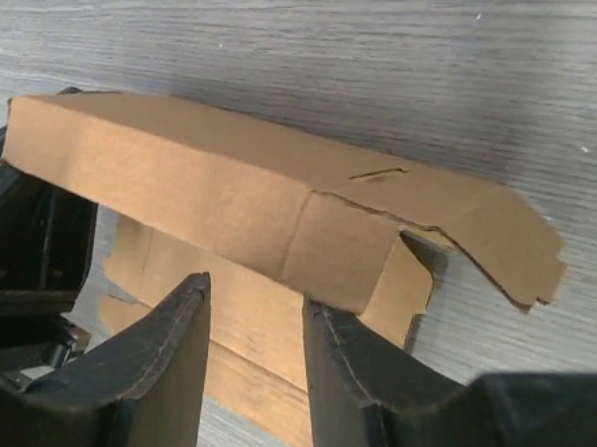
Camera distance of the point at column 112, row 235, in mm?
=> Estimated at 295 mm.
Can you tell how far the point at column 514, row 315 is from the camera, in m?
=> Its depth is about 0.191 m.
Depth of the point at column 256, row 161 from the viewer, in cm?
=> Approximately 14.5 cm.
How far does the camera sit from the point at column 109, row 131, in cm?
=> Around 16.1 cm.
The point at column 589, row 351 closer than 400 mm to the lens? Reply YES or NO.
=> YES.
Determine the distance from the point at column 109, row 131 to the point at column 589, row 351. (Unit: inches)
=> Around 6.7 in.
